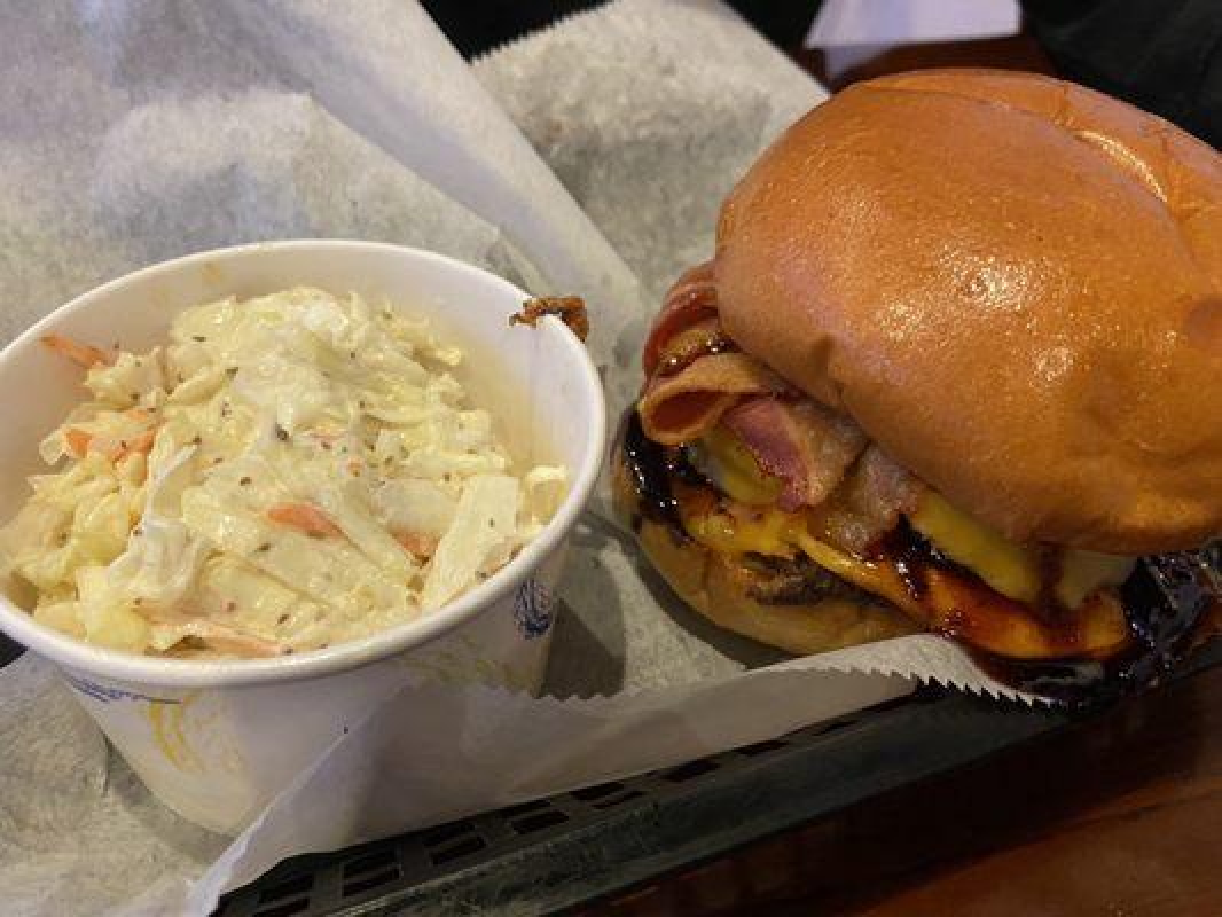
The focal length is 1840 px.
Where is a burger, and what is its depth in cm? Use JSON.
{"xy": [941, 374], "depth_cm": 30.5}
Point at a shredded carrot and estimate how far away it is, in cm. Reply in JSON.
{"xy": [303, 519], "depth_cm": 29.7}
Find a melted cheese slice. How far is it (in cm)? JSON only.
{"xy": [895, 583], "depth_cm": 32.8}
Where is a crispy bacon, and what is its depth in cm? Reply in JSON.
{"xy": [766, 420], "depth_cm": 33.7}
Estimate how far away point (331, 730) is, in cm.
29.2
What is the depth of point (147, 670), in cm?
27.6
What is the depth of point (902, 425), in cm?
31.0
